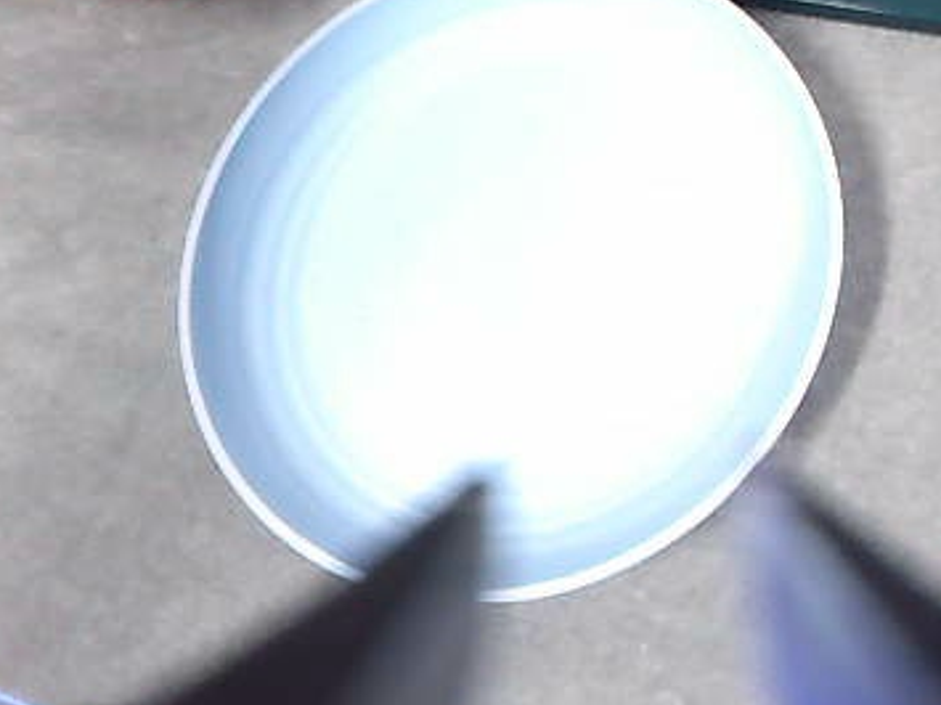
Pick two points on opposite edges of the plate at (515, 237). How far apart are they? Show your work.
Physical span ≈ 19.4 cm
Edges: (195, 220), (832, 316)
Span in the image = sqrt((832 - 195)^2 + (316 - 220)^2) = 644 px
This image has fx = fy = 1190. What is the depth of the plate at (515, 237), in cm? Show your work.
Distance from the camera = focal length * physical span / span in the image = 1190 * 19.4 / 644 = 35.8 cm
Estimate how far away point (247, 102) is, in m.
0.408
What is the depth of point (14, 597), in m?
0.368
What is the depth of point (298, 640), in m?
0.089
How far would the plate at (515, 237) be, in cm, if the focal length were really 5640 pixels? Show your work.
Distance from the camera = focal length * physical span / span in the image = 5640 * 19.4 / 644 = 169.9 cm
